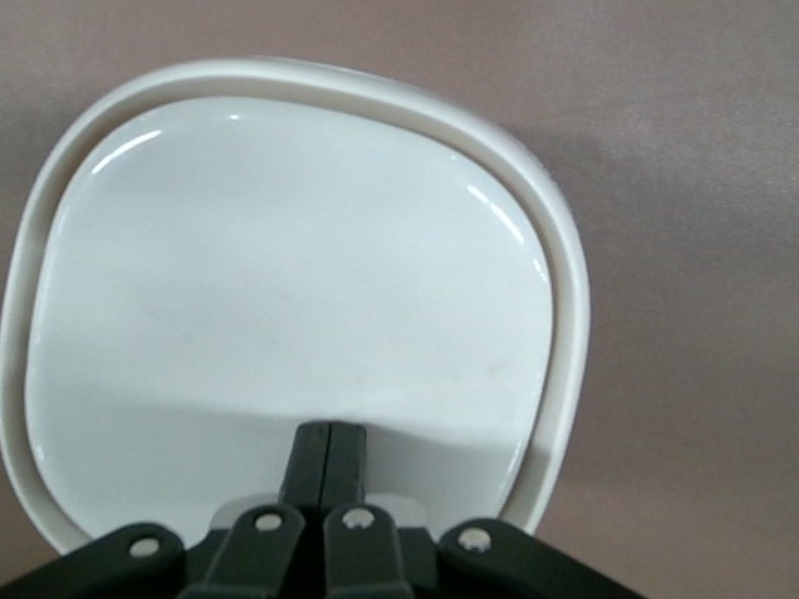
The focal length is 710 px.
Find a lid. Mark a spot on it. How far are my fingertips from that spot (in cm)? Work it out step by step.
Where the fingertips would meet: at (337, 447), depth ≈ 15.5 cm
Lid: at (266, 248), depth ≈ 14.8 cm
Forward = object depth − fingertip depth = 14.8 − 15.5 = -0.7 cm
Right of the fingertips ≈ -1.4 cm
Down from the fingertips ≈ -4.4 cm
Total distance = √(forward² + right² + down²) = √((-0.7)² + (-1.4)² + (-4.4)²) = 4.7 cm
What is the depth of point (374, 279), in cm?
14.8
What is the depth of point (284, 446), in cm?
15.6
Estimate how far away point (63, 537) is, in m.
0.165
